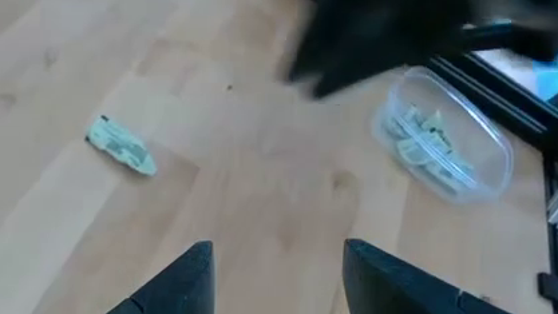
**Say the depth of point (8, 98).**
29.4cm

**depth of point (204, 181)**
33.6cm

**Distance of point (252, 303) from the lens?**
30.3cm

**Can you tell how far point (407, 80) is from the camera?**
51.8cm

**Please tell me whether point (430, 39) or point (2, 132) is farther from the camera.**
point (2, 132)

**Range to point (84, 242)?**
27.0cm

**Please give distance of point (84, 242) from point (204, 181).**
10.1cm

